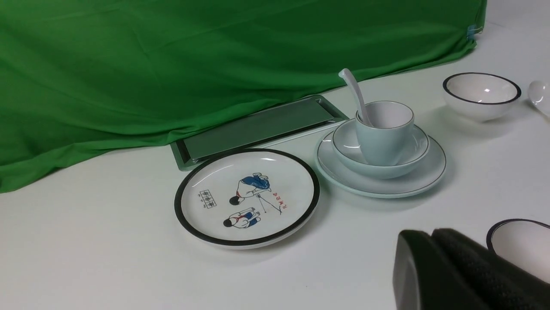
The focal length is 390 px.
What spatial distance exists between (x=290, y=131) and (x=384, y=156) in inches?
7.45

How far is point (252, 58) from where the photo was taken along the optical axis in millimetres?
681

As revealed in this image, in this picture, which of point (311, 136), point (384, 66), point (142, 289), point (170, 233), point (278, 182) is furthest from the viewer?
point (384, 66)

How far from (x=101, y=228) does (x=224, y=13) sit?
0.374 m

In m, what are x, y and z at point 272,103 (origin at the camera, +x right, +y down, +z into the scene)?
(-0.007, -0.105, 0.725)

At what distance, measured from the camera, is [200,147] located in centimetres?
63.8

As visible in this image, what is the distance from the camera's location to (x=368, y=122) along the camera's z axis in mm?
524

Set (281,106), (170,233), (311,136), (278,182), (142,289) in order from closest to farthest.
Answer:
(142,289)
(170,233)
(278,182)
(311,136)
(281,106)

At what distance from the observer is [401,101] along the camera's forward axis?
0.716 metres

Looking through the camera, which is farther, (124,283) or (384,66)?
(384,66)

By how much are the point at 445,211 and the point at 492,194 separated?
0.237ft

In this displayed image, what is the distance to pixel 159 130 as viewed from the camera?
26.04 inches

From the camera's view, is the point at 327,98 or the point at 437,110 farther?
the point at 327,98

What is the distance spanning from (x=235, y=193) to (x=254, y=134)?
0.153 m

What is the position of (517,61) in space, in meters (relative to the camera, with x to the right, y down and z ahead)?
(0.506, -0.206, 0.816)

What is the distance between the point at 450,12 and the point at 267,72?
0.413 metres

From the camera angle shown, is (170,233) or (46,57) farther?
(46,57)

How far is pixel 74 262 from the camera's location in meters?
0.466

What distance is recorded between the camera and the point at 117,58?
1.962 feet

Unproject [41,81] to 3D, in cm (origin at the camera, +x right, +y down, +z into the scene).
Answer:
(-34.4, -11.5, 57.3)

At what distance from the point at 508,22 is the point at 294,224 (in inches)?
35.86

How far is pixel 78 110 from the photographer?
0.610 m

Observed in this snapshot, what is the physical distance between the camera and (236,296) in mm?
411
